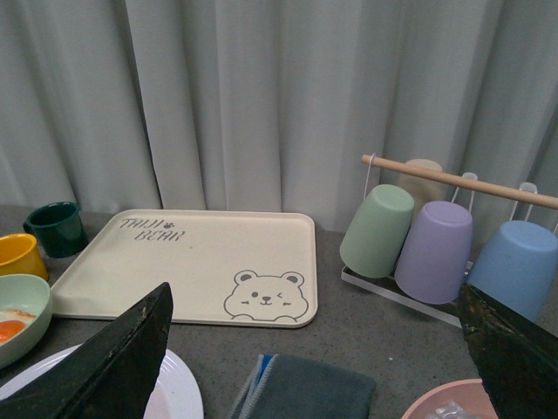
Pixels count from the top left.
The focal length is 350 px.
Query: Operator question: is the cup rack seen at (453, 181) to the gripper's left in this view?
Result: no
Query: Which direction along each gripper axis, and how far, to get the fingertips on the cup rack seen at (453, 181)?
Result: right: 8.6 inches, down: 4.7 inches and forward: 13.2 inches
